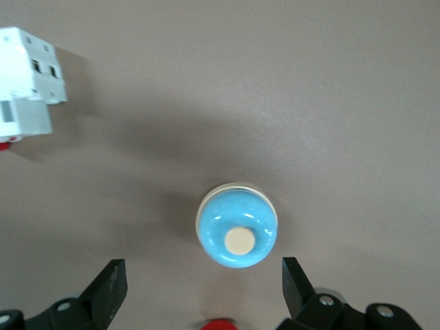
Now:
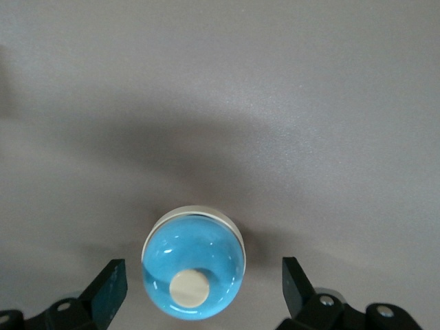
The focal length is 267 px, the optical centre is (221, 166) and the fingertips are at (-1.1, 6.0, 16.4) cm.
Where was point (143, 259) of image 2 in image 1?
[198, 224]
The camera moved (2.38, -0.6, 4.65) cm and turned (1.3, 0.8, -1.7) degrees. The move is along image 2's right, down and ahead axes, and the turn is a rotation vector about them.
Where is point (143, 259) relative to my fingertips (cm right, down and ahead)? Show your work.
Match in image 1: (198, 224)
Lens distortion: small
Without the rotation = (198, 224) rotated by (-1.3, -0.8, 1.7) degrees = (192, 230)
Disparity in x = 192 − 143 = 49 px
Pixels from centre = 192 − 221 = -29 px
Depth = (focal length × move right − pixels from centre × move ahead) ÷ disparity = (267 × 2.38 − (-29) × 4.65) ÷ 49 = (635.46 − (-134.85)) ÷ 49 = 770.31 ÷ 49 = 15.7 cm
Right of the camera = (x − centre x) × depth ÷ focal length = (143 − 221) × 15.7 ÷ 267 = -4.6 cm
Down from the camera = (y − centre y) × depth ÷ focal length = (259 − 166) × 15.7 ÷ 267 = 5.5 cm
Offset = (right, down, depth) − fingertips = (-4.6, 5.5, 15.7) − (-1.1, 6.0, 16.4) = (-3.5, -0.5, -0.7) cm
Between the fingers? maybe
